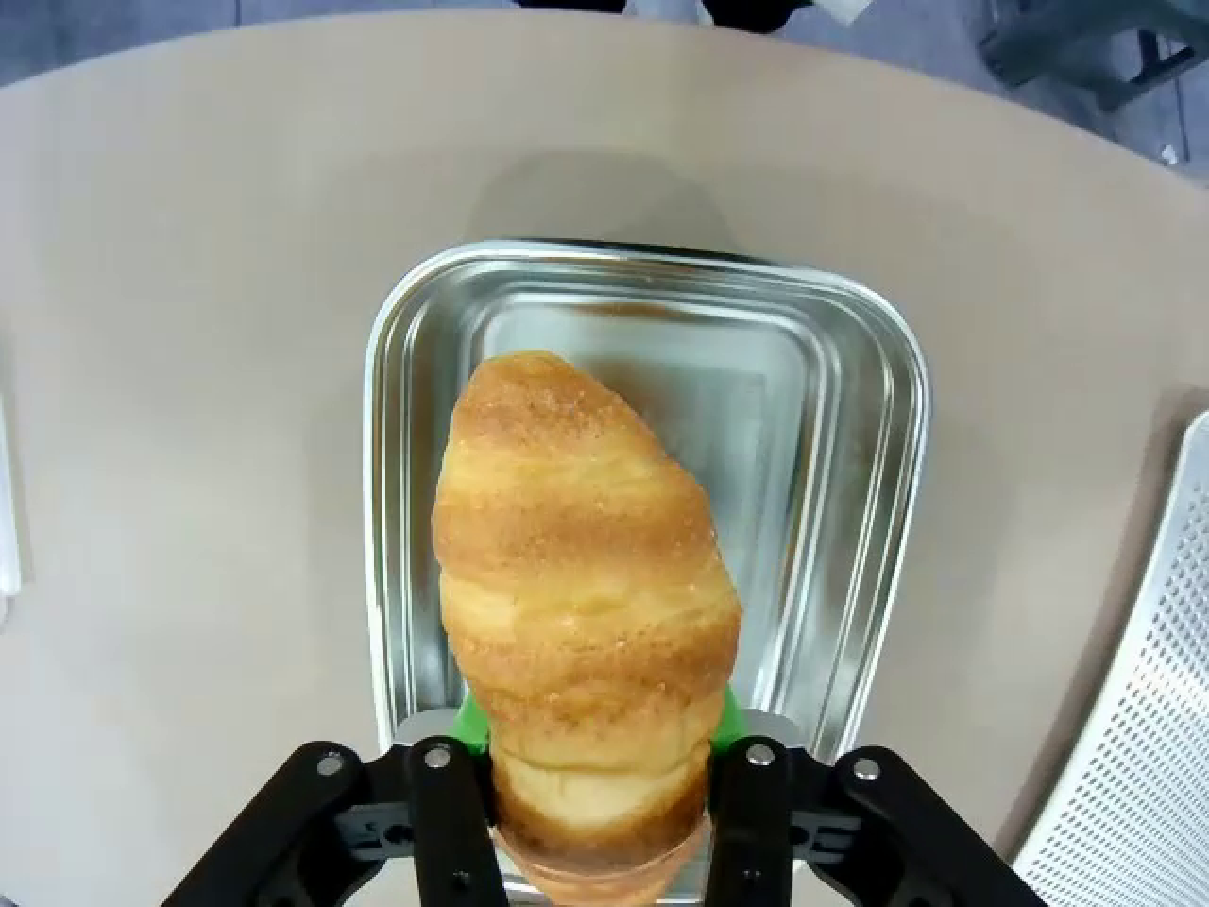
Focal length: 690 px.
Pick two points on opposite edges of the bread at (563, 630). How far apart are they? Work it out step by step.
Real span ≈ 4.8 cm
Opposite edges: (448, 644), (741, 611)
Span in the image = sqrt((741 - 448)^2 + (644 - 611)^2) = 295 px
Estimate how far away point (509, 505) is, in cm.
10.0
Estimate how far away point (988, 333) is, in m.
0.19
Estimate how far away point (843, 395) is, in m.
0.19
